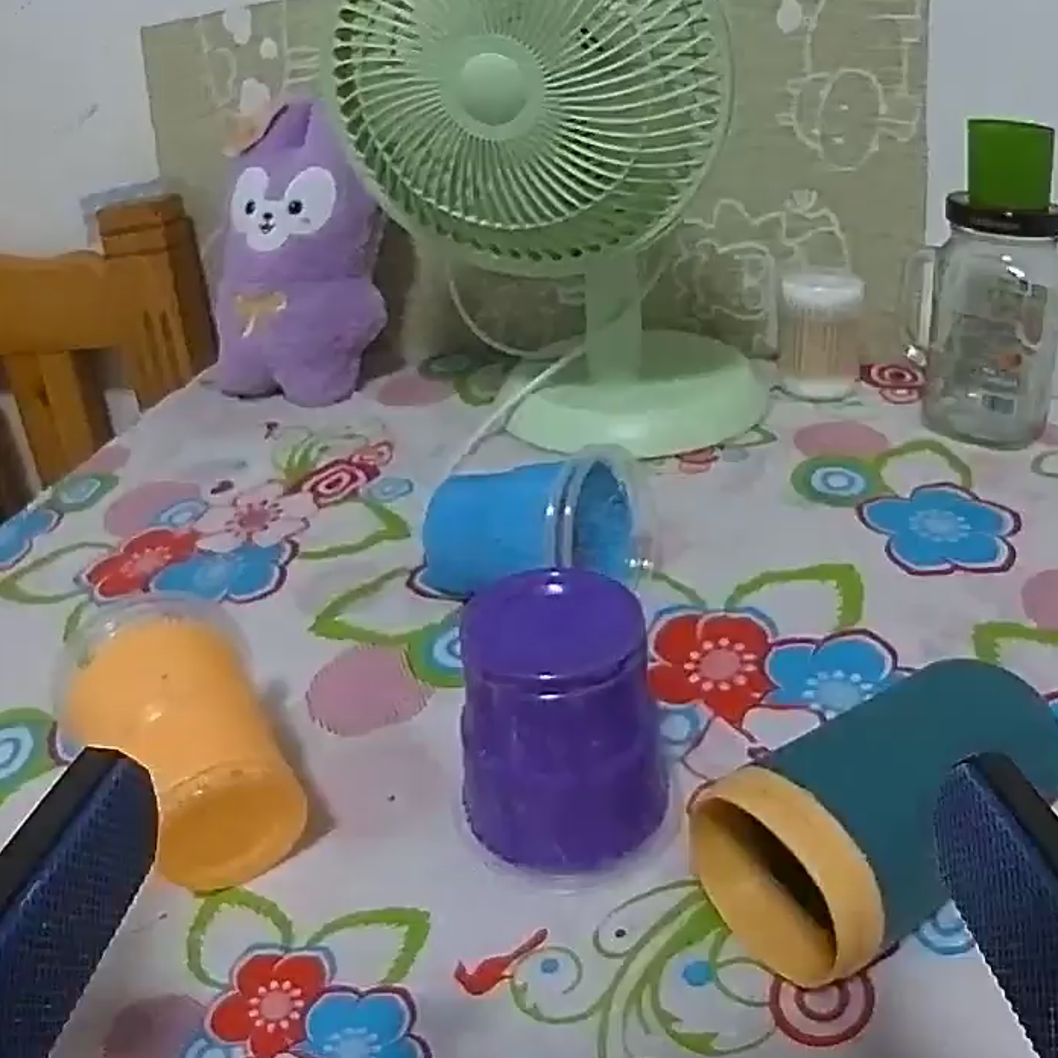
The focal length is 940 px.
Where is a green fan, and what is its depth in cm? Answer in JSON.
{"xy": [529, 44], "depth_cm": 40.5}
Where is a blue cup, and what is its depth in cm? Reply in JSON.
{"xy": [570, 511], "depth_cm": 36.1}
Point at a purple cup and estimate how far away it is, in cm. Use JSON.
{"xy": [563, 724], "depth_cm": 25.1}
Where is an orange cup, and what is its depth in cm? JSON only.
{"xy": [157, 683], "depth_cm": 27.8}
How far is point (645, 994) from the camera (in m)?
0.235
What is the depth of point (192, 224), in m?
0.722
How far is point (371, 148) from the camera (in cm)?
48.1
